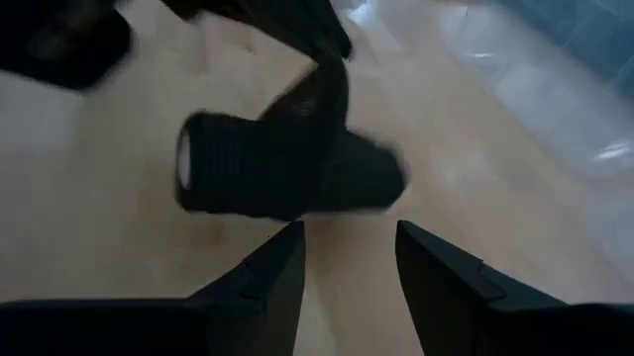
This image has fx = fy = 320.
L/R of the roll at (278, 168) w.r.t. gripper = Left.
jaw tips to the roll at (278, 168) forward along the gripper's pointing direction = 2.1 centimetres.
